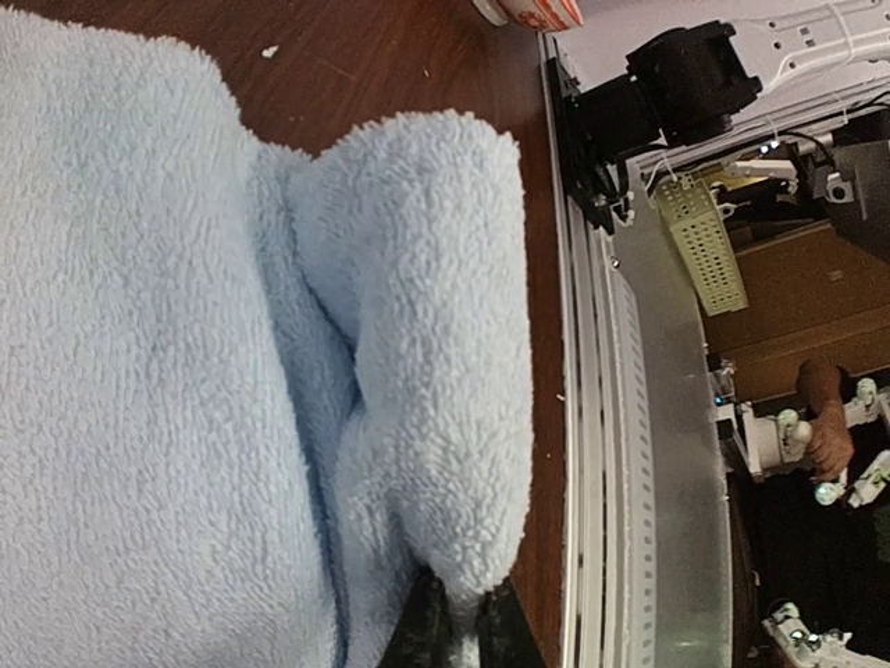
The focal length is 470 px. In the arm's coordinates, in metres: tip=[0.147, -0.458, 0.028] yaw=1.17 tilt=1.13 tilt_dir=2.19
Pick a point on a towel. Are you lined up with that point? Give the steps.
Towel: at (267, 369)
Going straight down, the gripper lands at: (388, 584)
Gap right in the image ≈ -0.049 m
Gap up in the image ≈ 0.038 m
Image right, in the arm's axes = (cos(yaw), sin(yaw)) = (cos(1.17), sin(1.17)) = (0.390, 0.921)
Image up, in the arm's axes = (-sin(yaw), cos(yaw)) = (-0.921, 0.390)
Move = gap right · image right + gap up · image up = -0.049 · (0.390, 0.921) + 0.038 · (-0.921, 0.390) = (-0.054, -0.030) m
New position = tip + move = (0.147, -0.458) + (-0.054, -0.030) = (0.093, -0.488) m
Length of the move = √((-0.054)² + (-0.030)²) = 0.062 m
Lined up (within 0.02 m)? 0.062 ≥ 0.02, so no
